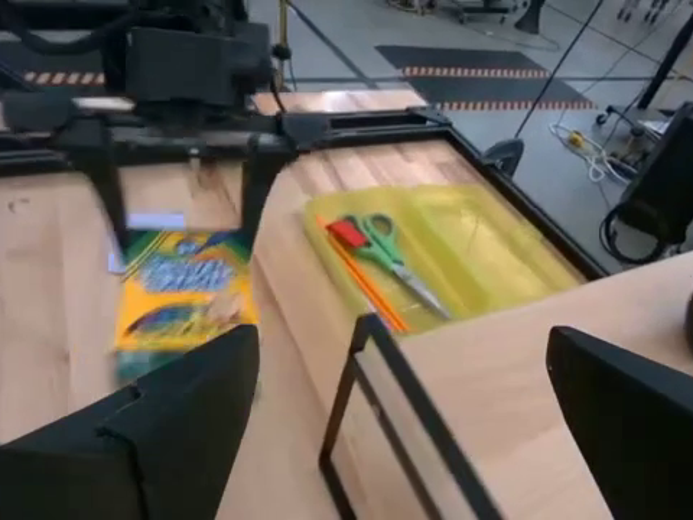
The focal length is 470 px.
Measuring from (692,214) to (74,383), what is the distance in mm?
2555

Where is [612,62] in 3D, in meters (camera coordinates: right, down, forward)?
(2.568, -1.896, 4.382)

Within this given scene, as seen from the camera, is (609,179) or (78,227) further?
(609,179)

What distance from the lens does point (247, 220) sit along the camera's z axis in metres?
0.306

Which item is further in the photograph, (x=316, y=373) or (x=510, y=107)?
(x=510, y=107)

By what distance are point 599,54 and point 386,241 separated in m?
5.129

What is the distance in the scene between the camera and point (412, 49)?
3.699 m

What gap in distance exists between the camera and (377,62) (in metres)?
3.366

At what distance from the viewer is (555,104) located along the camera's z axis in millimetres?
3406

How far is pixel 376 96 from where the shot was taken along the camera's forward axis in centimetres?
86.8

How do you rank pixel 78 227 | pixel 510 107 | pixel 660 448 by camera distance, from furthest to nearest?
pixel 510 107
pixel 78 227
pixel 660 448

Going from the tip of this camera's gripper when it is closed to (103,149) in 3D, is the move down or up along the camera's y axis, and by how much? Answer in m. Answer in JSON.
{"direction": "up", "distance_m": 0.080}

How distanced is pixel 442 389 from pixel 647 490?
0.622 feet

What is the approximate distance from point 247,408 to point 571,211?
2.586m

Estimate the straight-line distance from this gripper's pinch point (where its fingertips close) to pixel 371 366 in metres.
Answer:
0.139

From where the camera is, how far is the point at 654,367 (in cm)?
8.0

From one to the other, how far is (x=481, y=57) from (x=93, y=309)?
4061mm

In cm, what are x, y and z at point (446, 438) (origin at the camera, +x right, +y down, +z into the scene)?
(4.4, 7.8, 20.2)

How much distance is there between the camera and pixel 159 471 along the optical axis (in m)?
0.066

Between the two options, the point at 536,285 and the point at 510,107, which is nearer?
the point at 536,285

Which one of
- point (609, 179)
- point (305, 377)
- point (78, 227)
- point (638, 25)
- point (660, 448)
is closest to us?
point (660, 448)

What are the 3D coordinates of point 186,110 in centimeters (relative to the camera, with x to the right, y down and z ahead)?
(-9.3, -8.7, 27.7)

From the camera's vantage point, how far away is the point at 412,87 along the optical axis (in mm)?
3154

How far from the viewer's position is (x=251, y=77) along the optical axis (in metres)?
0.242

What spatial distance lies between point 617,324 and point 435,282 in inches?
8.90

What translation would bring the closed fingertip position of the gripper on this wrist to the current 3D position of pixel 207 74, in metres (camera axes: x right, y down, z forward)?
(-0.084, -0.112, 0.128)

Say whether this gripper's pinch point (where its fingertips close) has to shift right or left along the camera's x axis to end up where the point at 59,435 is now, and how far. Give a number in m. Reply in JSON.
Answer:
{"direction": "left", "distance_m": 0.051}
